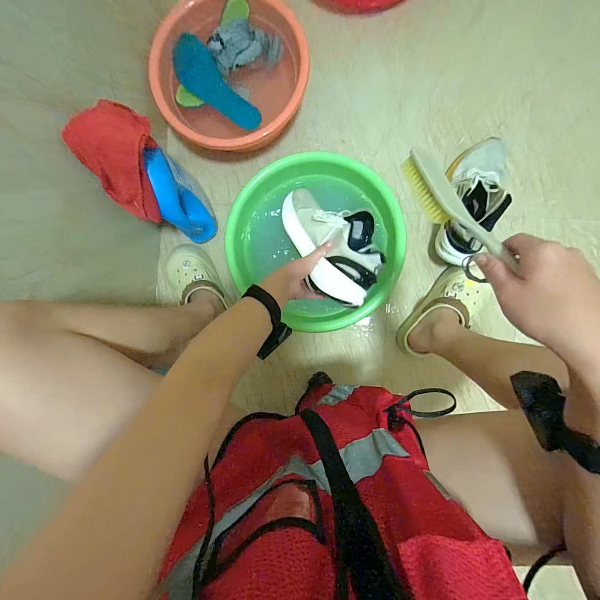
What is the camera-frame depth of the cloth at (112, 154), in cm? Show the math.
Edges: (73, 116), (162, 221)
Physical size parallel to the image plane: about 23.9 cm
Size in pixels = sqrt((162 - 73)^2 + (221 - 116)^2) = 138 px
Focal length: about 290 px
Depth = focal length * physical size / size in pixels = 290 * 23.9 / 138 = 50.2 cm
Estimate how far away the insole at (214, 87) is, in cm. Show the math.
Edges: (178, 38), (254, 130)
Physical size parallel to the image plane: about 26.1 cm
Size in pixels = sqrt((254 - 178)^2 + (130 - 38)^2) = 119 px
Depth = focal length * physical size / size in pixels = 290 * 26.1 / 119 = 63.6 cm
